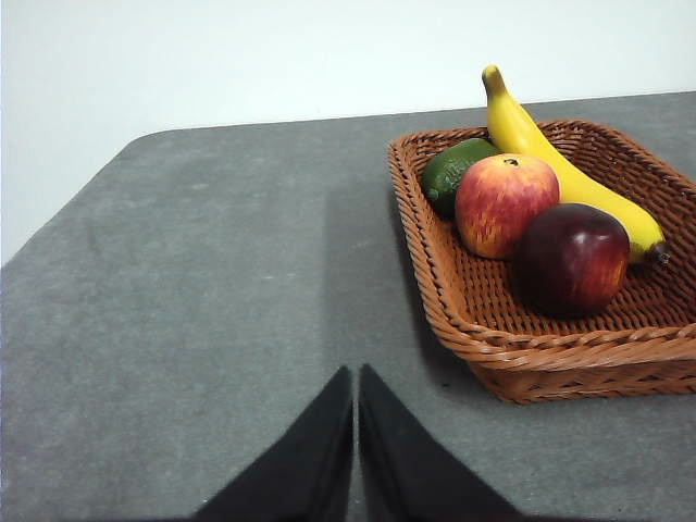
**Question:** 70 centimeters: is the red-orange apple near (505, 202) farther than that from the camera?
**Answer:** no

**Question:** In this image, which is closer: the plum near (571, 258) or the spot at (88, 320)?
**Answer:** plum near (571, 258)

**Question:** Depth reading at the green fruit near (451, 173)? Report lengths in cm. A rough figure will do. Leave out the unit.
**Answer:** 38

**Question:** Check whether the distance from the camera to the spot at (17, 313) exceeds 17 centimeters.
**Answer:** yes

